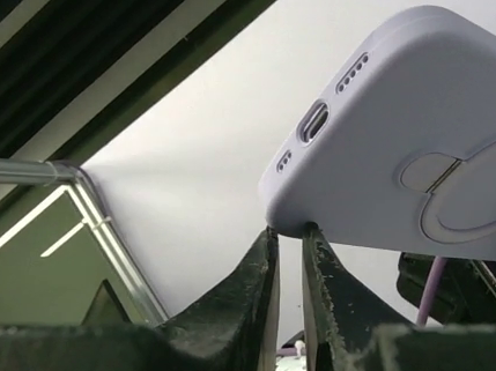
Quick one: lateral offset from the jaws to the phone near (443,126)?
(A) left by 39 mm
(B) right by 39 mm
B

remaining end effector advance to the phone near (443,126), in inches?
0.4 in

